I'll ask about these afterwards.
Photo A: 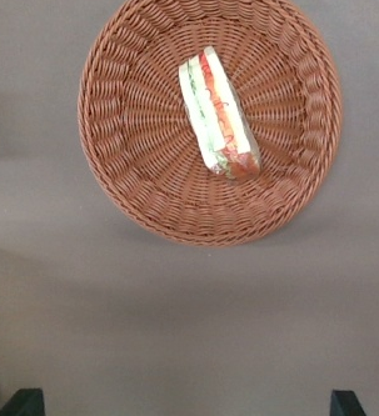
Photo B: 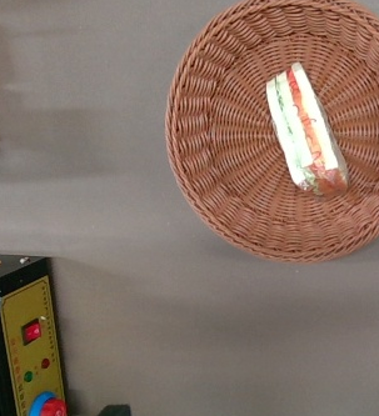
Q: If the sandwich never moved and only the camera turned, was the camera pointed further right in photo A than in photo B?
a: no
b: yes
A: b
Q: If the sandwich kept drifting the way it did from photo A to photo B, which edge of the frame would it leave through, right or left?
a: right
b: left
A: a
